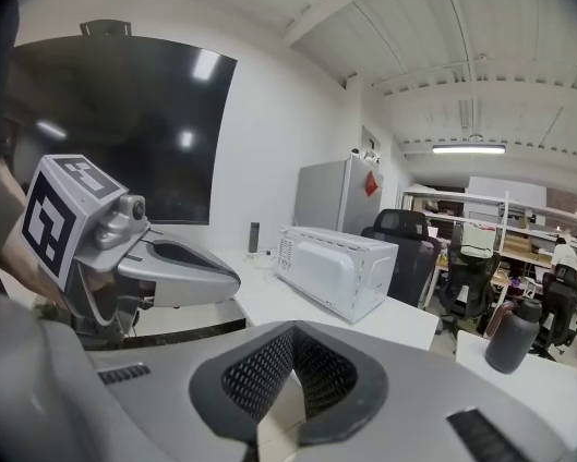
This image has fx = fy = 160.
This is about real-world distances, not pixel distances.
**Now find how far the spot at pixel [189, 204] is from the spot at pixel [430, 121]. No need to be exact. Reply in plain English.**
Close to 345 centimeters.

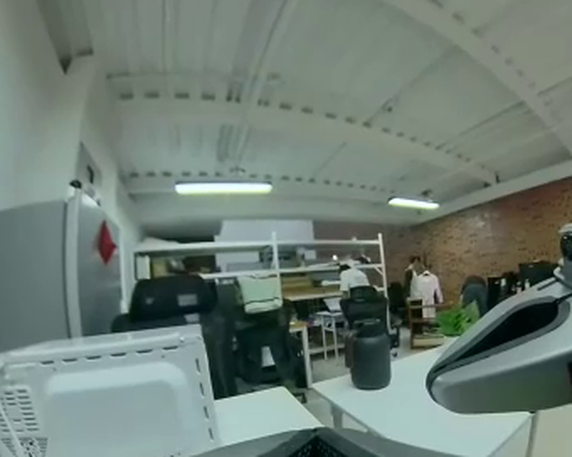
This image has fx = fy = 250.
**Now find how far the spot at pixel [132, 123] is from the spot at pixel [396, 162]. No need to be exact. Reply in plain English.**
Close to 335 centimeters.

